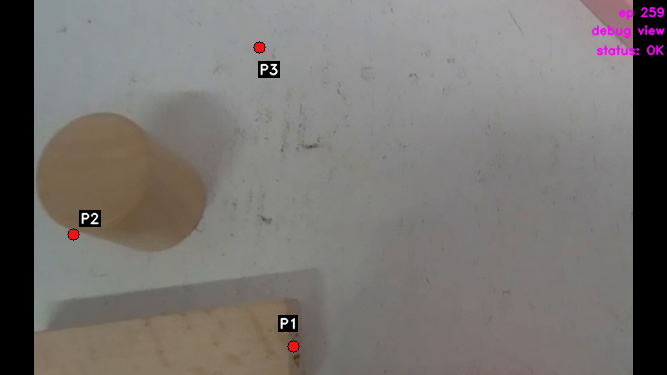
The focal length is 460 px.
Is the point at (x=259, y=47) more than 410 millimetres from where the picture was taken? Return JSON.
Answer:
{"value": false}
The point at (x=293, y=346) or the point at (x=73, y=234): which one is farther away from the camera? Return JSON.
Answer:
{"value": "point at (x=73, y=234)"}
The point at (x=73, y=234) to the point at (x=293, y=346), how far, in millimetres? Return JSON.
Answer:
{"value_mm": 79}
